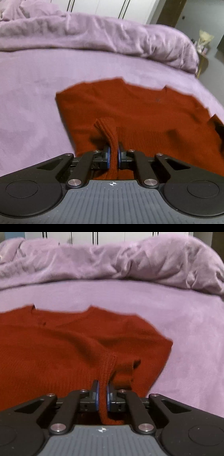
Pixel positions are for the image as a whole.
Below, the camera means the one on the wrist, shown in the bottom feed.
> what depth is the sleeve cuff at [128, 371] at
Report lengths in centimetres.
approx. 16.5 cm
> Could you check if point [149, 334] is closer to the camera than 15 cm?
no
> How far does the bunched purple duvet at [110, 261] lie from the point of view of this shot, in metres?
approx. 0.529 m
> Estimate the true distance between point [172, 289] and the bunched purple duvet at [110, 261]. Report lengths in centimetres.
approx. 26.1 cm
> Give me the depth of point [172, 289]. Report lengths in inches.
approx. 19.7 in
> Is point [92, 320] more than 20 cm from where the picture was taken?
yes
